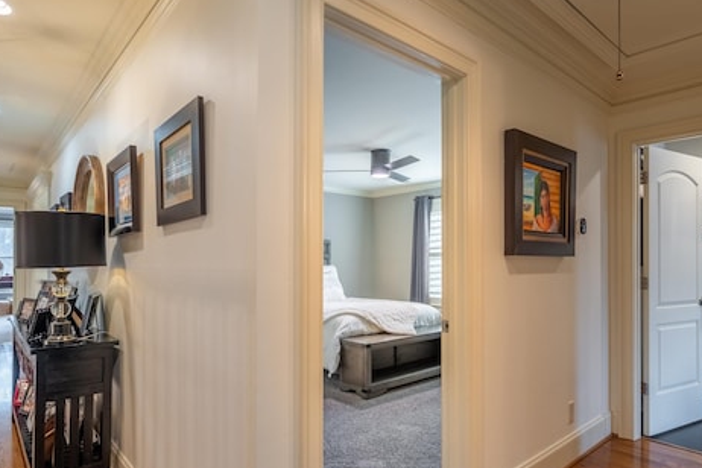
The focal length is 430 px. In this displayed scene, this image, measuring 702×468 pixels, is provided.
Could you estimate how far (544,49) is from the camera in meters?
2.52

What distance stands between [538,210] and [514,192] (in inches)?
10.4

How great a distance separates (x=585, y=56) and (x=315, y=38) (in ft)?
6.95

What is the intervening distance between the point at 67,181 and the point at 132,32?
2.03 meters

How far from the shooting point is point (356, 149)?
493cm

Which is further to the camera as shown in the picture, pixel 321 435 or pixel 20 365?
pixel 20 365

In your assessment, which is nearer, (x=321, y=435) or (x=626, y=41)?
(x=321, y=435)

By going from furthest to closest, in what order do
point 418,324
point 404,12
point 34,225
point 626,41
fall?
1. point 418,324
2. point 626,41
3. point 34,225
4. point 404,12

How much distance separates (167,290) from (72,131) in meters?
2.56

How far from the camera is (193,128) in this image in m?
1.54

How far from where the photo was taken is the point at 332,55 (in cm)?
263

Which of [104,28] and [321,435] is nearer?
[321,435]

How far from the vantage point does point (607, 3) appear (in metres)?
2.29

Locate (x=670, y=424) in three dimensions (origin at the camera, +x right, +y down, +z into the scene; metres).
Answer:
(2.31, 1.40, 3.22)

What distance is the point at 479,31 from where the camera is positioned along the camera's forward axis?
2.11 meters

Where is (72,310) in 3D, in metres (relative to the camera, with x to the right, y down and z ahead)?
(-1.67, 0.46, 2.40)

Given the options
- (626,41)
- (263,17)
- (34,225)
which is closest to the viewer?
(263,17)

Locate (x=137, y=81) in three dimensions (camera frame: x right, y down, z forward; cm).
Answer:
(-110, -78, 216)

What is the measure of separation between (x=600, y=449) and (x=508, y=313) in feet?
4.86

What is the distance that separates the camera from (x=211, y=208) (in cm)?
147

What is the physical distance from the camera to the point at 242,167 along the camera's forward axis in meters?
1.31

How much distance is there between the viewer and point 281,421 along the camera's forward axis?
126 cm

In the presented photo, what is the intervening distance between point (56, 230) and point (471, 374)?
2.17m
